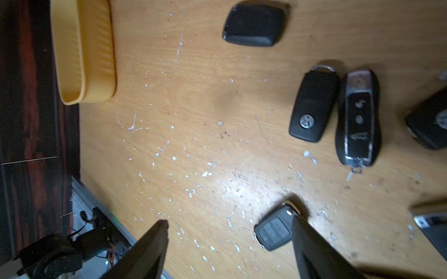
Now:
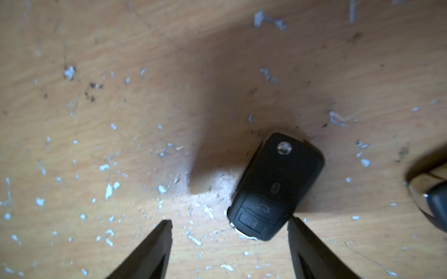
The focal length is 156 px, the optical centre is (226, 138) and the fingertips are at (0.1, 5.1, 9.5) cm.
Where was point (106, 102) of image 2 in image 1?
[226, 141]
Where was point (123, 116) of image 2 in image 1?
[230, 151]
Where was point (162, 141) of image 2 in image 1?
[240, 171]
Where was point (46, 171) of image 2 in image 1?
[185, 149]
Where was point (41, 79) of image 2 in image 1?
[207, 118]
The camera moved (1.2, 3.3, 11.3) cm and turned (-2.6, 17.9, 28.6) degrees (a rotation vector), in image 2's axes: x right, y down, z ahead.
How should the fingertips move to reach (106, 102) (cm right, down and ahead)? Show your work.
Same point in image 1: (226, 141)
Lens distortion: small
Corrected for the turn = (226, 141) rotated by (2.6, -17.9, -28.6) degrees = (177, 146)
Disparity in x = 177 - 106 = 71 px
Pixels from centre = 177 - 226 = -49 px
Depth = (focal length * move right - pixels from centre * move ahead) / disparity = (156 * 1.2 - (-49) * 11.3) / 71 = (187.2 - (-553.7)) / 71 = 740.9 / 71 = 10.4 cm
Right of the camera ~ -8.0 cm
Down from the camera ~ -2.2 cm
Offset = (right, down, depth) - fingertips = (-8.0, -2.2, 10.4) - (0.1, 5.1, 9.5) = (-8.1, -7.3, 0.9) cm
Between the fingers? no
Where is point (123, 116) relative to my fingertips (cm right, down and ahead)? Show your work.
Same point in image 1: (230, 151)
Lens distortion: small
Corrected for the turn = (230, 151) rotated by (2.6, -17.9, -28.6) degrees = (186, 153)
Disparity in x = 186 - 123 = 63 px
Pixels from centre = 186 - 226 = -40 px
Depth = (focal length * move right - pixels from centre * move ahead) / disparity = (156 * 1.2 - (-40) * 11.3) / 63 = (187.2 - (-452)) / 63 = 639.2 / 63 = 10.1 cm
Right of the camera = (x - centre x) * depth / focal length = (123 - 226) * 10.1 / 156 = -6.7 cm
Down from the camera = (y - centre y) * depth / focal length = (116 - 138) * 10.1 / 156 = -1.4 cm
Offset = (right, down, depth) - fingertips = (-6.7, -1.4, 10.1) - (0.1, 5.1, 9.5) = (-6.8, -6.5, 0.6) cm
Between the fingers? no
